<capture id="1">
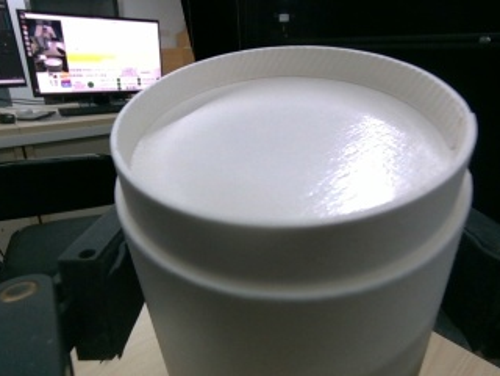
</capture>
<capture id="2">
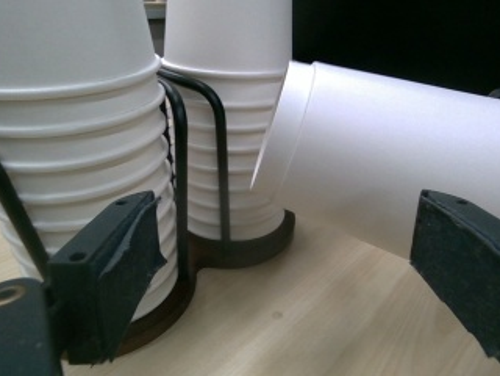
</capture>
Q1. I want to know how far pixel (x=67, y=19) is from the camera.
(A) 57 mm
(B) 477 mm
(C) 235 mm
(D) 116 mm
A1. D

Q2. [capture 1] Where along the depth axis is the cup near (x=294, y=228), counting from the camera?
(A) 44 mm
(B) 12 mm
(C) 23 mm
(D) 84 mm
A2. A

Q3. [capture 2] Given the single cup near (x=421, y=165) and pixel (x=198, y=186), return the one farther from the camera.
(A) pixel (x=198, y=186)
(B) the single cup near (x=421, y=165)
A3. A

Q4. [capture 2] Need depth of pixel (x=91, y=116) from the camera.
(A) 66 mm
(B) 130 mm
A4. B

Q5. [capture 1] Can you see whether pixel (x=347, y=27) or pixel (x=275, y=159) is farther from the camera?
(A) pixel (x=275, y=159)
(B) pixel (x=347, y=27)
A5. B

